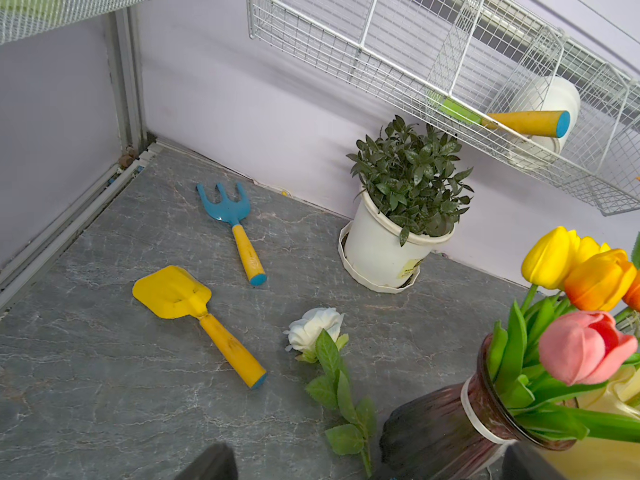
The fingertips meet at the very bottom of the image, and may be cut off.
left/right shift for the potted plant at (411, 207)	Right 70 mm.
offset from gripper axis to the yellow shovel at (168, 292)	Left 242 mm; down 104 mm.
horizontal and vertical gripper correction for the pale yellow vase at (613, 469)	Right 236 mm; down 198 mm.
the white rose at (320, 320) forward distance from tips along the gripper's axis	281 mm.
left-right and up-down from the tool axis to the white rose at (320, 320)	Left 55 mm; down 141 mm.
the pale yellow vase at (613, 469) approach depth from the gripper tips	130 mm.
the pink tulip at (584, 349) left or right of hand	Right.
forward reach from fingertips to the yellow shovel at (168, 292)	284 mm.
